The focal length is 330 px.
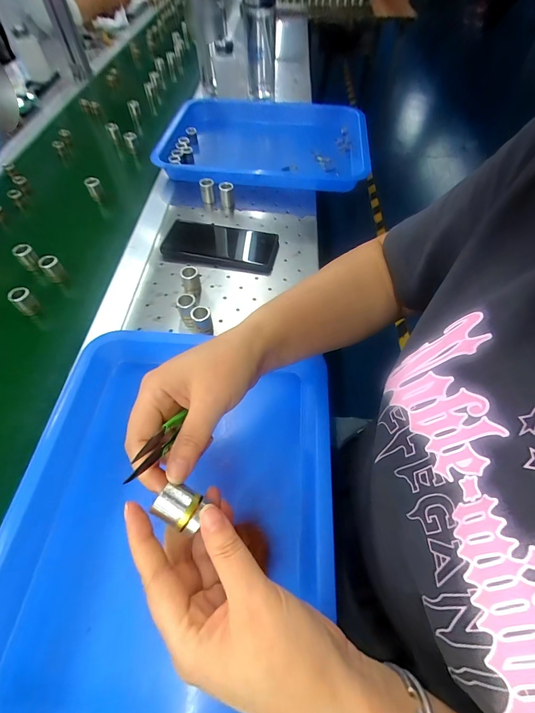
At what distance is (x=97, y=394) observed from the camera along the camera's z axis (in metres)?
0.34

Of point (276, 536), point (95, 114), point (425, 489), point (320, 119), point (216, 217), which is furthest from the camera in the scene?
point (95, 114)

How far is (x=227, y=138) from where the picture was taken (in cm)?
74.6

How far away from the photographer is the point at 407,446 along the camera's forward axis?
0.758ft

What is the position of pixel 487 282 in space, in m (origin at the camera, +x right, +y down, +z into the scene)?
(0.135, -0.045, 0.205)

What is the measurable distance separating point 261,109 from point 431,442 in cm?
79.7

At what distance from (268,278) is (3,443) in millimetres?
369

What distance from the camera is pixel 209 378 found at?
212 mm

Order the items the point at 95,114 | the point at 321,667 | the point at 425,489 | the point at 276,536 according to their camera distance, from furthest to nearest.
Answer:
the point at 95,114, the point at 276,536, the point at 425,489, the point at 321,667

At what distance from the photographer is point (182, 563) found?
0.20 meters

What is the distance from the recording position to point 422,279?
28.5 cm

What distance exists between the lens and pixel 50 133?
0.66 metres

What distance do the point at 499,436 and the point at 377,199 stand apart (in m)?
2.01

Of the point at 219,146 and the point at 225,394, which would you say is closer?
the point at 225,394

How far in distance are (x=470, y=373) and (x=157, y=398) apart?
0.629 feet

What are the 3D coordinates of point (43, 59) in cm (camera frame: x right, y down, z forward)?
(-65.6, -87.2, 97.8)

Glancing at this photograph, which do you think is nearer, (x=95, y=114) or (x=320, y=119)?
(x=320, y=119)

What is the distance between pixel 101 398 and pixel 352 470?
267mm

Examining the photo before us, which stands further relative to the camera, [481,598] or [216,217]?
[216,217]

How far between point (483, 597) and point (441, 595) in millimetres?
26

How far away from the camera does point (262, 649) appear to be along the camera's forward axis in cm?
15.2

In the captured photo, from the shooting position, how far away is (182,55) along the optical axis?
1159 millimetres

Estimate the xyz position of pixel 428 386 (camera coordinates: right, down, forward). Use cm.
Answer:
(10.6, 2.0, 22.0)
